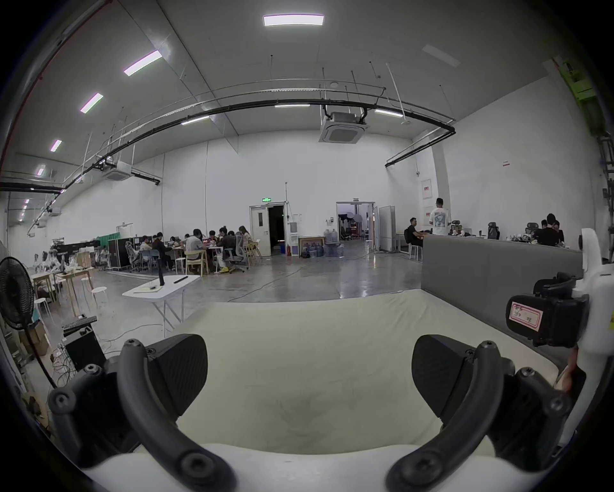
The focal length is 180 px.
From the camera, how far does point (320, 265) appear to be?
17.018 feet

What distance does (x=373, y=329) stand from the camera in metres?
0.95

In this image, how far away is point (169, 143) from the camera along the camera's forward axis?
5.44 m

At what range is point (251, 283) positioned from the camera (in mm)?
3624

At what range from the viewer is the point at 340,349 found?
31.54 inches

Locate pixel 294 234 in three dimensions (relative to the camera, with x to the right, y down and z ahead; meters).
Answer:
(-0.488, -0.464, 6.903)

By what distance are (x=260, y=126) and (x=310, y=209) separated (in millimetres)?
3964

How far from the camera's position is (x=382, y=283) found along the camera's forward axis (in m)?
3.23

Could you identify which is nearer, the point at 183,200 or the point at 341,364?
the point at 341,364

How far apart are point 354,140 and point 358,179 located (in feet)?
10.78

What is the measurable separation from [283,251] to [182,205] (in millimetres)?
4925

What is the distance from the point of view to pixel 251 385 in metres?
0.57

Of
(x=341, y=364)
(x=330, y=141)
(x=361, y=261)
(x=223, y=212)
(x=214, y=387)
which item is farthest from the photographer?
(x=223, y=212)

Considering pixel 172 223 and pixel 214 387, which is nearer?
pixel 214 387

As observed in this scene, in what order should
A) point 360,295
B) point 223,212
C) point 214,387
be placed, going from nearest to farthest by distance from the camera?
point 214,387 < point 360,295 < point 223,212

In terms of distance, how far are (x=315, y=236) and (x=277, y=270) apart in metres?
2.88

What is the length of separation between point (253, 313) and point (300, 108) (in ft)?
21.11

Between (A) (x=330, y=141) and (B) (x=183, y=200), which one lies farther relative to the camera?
(B) (x=183, y=200)

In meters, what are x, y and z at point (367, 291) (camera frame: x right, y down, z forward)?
(1.017, 0.765, 2.903)

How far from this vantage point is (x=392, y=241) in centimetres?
642.6

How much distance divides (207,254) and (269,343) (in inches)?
180.24

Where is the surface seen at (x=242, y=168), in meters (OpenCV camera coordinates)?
(-2.612, -3.171, 6.641)

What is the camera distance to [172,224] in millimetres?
6558
